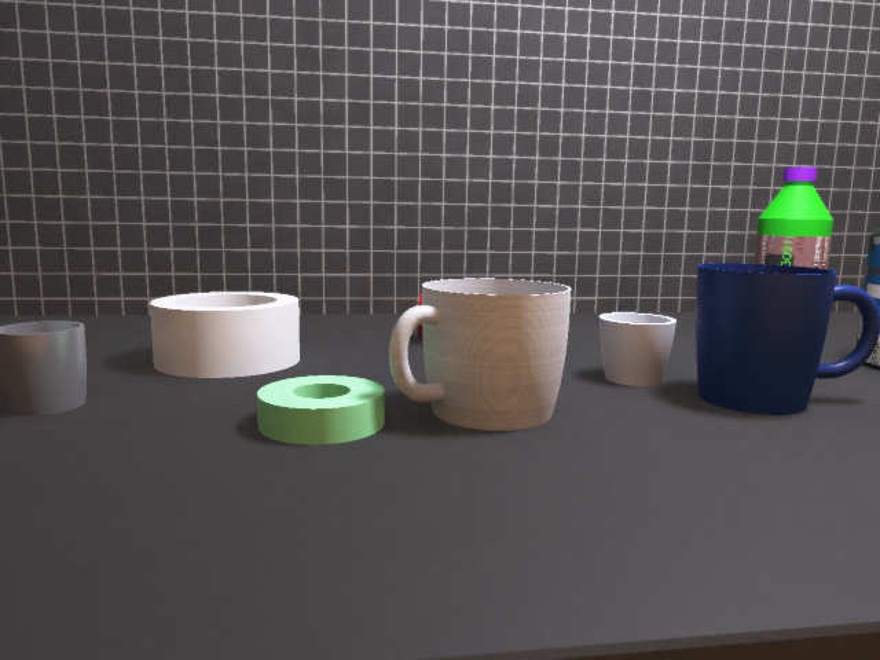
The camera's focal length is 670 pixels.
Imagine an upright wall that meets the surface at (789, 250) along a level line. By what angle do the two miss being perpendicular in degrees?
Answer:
~90 degrees.
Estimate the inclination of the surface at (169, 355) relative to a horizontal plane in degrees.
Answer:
~90 degrees.
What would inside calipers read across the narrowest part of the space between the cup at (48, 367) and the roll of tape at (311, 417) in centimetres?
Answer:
~11.4 cm.
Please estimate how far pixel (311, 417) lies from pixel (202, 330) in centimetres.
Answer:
~16.7 cm.
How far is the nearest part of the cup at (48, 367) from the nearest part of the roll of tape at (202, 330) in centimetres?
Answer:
~6.7 cm.
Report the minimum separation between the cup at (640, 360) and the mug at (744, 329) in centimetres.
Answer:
~1.7 cm.
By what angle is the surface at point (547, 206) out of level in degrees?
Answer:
~90 degrees.
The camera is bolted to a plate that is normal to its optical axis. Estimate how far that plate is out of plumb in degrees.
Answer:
~10 degrees.
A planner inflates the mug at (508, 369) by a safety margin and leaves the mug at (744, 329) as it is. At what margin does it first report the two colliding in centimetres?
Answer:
~9.4 cm.
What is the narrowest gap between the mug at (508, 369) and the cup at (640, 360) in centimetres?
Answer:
~7.1 cm.
